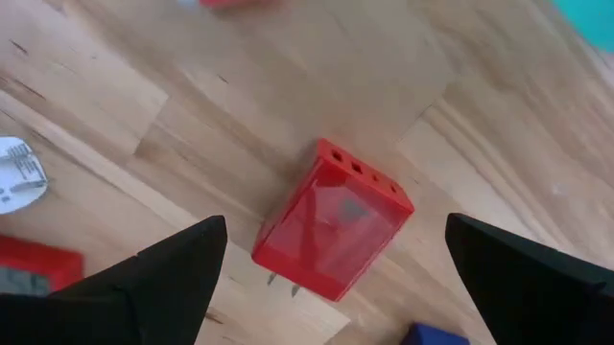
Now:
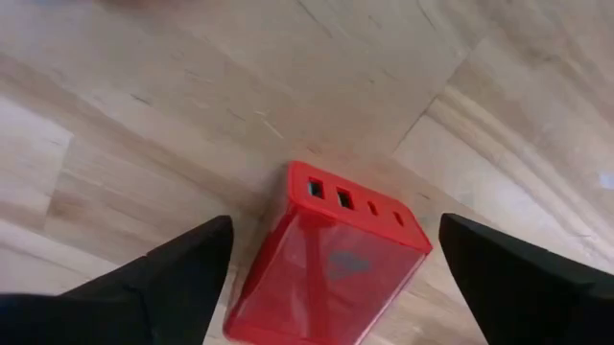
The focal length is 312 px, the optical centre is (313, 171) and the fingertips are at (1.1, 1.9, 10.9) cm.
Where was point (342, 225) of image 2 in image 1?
[351, 178]
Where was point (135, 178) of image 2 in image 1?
[204, 135]
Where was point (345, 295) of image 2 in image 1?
[348, 236]
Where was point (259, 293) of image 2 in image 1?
[280, 230]
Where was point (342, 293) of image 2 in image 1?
[345, 233]
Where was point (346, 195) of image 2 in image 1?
[357, 167]
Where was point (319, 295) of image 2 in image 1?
[325, 234]
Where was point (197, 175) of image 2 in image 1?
[249, 141]
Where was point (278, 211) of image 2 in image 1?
[305, 171]
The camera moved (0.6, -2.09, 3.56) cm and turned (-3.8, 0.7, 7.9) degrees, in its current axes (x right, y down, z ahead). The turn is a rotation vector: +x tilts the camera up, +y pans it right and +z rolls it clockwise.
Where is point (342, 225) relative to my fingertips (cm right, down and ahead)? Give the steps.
In image 1: (351, 178)
Lens distortion: small
Corrected for the turn = (351, 178) rotated by (3.8, -0.7, -7.9) degrees = (346, 152)
Disparity in y = 152 - 225 = -73 px
Pixels from centre = 152 - 171 = -19 px
Depth = (focal length * move down - pixels from centre * move ahead) / disparity = (312 * (-2.09) - (-19) * 3.56) / (-73) = (-652.08 - (-67.64)) / (-73) = -584.44 / (-73) = 8.0 cm
Right of the camera = (x - centre x) * depth / focal length = (342 - 313) * 8.0 / 312 = 0.7 cm
Down from the camera = (y - centre y) * depth / focal length = (225 - 171) * 8.0 / 312 = 1.4 cm
Offset = (right, down, depth) - fingertips = (0.7, 1.4, 8.0) - (1.1, 1.9, 10.9) = (-0.4, -0.5, -2.9) cm
If I closed now, would that point be between the fingertips? maybe
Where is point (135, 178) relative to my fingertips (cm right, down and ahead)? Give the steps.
In image 1: (204, 135)
Lens distortion: small
Corrected for the turn = (204, 135) rotated by (3.8, -0.7, -7.9) degrees = (193, 130)
Disparity in x = 193 - 135 = 58 px
Pixels from centre = 193 - 313 = -120 px
Depth = (focal length * move right - pixels from centre * move ahead) / disparity = (312 * 0.6 - (-120) * 3.56) / 58 = (187.2 - (-427.2)) / 58 = 614.4 / 58 = 10.6 cm
Right of the camera = (x - centre x) * depth / focal length = (135 - 313) * 10.6 / 312 = -6.0 cm
Down from the camera = (y - centre y) * depth / focal length = (178 - 171) * 10.6 / 312 = 0.2 cm
Offset = (right, down, depth) - fingertips = (-6.0, 0.2, 10.6) - (1.1, 1.9, 10.9) = (-7.1, -1.7, -0.3) cm
If I closed now, would that point be between the fingertips? no
